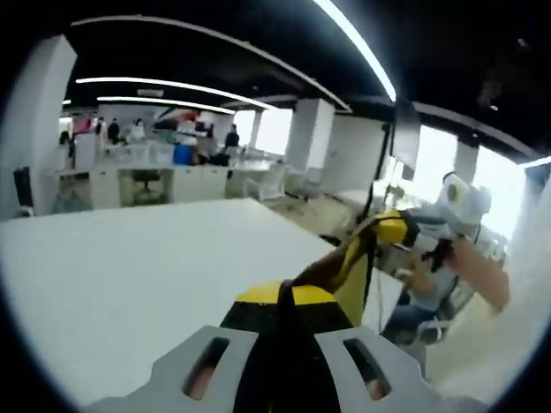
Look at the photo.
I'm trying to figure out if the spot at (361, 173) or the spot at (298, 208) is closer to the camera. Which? The spot at (298, 208)
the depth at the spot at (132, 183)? Approx. 2.53m
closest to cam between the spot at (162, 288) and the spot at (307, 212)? The spot at (162, 288)
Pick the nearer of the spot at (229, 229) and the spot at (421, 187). The spot at (229, 229)
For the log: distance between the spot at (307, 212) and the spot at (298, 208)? Approx. 0.22m
